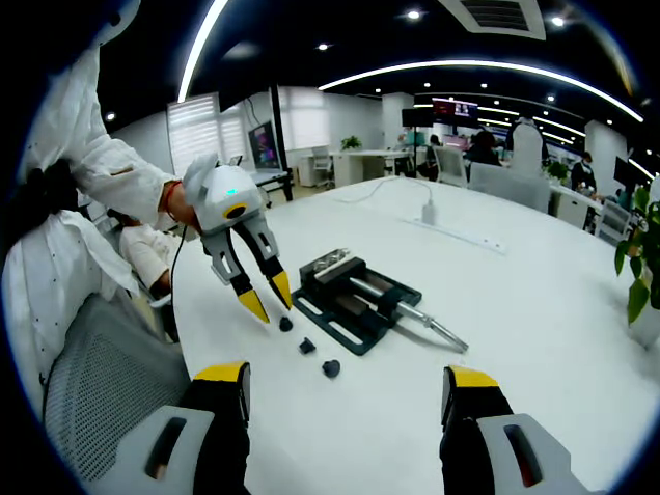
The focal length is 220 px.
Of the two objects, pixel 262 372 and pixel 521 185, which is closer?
pixel 262 372

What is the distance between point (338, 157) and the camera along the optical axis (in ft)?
12.989

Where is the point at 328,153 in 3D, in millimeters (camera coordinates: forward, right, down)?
(4258, -48, -1953)

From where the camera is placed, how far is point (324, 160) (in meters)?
4.331

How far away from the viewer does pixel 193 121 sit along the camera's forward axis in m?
3.204

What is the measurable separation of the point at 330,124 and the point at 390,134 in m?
1.871

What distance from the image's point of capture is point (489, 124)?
456.7cm

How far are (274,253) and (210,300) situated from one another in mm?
177

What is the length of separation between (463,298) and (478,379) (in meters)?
0.210

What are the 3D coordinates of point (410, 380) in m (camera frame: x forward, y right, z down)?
(0.184, 0.081, 0.135)

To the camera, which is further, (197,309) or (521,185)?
(521,185)

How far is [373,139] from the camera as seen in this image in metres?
6.099

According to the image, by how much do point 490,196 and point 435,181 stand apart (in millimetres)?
3515

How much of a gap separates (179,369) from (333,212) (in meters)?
0.579

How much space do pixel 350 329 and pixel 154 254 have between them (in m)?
0.873

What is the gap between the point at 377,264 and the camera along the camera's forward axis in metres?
0.391

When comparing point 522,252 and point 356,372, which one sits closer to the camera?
point 356,372

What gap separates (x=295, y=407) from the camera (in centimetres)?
17.1

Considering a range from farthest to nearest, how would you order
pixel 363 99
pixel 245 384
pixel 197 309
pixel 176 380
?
pixel 363 99
pixel 197 309
pixel 176 380
pixel 245 384

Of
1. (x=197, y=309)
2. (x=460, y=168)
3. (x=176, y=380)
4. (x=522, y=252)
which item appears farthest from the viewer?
(x=460, y=168)

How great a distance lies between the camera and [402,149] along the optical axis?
13.143 ft

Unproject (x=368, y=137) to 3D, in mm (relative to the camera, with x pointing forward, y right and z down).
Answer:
(5944, 1118, -3313)

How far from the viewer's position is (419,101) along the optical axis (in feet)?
16.998
